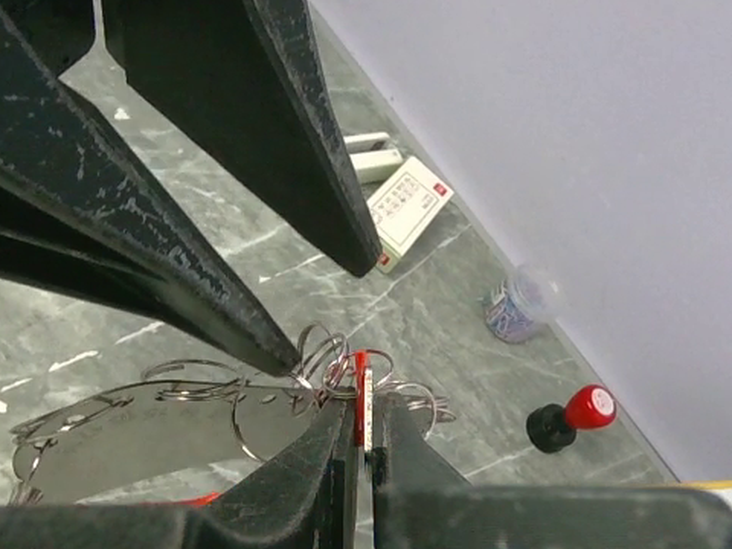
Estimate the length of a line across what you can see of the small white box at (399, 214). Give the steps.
Physical size ≈ 5.3 cm
Endpoints: (374, 194), (420, 232)
Size in the image = √((420 - 374)² + (232 - 194)²) = 60 px
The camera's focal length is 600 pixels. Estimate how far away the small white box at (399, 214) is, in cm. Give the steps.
Distance = focal length × physical size / size in the image = 600 × 5.3 / 60 = 53.0 cm
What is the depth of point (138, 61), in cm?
13.0
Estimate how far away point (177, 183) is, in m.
0.482
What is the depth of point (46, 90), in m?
0.078
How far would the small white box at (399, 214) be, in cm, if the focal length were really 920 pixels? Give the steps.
Distance = focal length × physical size / size in the image = 920 × 5.3 / 60 = 81.3 cm
